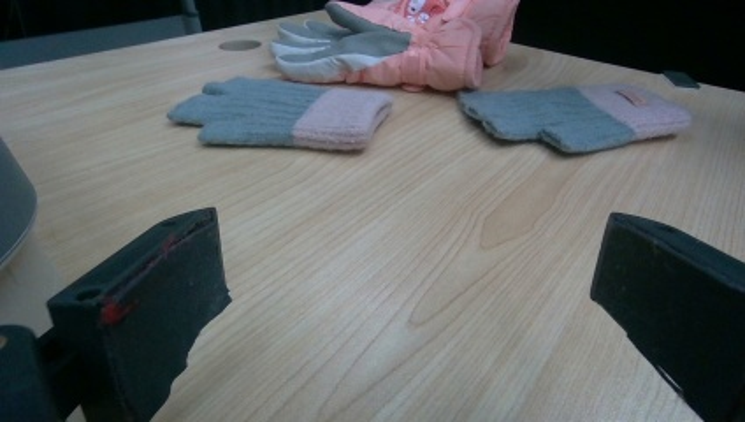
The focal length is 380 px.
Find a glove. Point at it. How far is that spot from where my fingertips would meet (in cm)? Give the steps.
Where the fingertips would meet: at (405, 236), depth ≈ 11.4 cm
Glove: at (252, 111), depth ≈ 28.2 cm
Forward = object depth - fingertip depth = 28.2 - 11.4 = 16.8 cm
Right of the fingertips ≈ -9.9 cm
Down from the fingertips ≈ -8.1 cm
Total distance = √(forward² + right² + down²) = √(16.8² + (-9.9)² + (-8.1)²) = 21.1 cm
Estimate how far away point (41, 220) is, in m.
0.195
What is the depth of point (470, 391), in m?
0.130
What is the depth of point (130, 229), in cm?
19.1
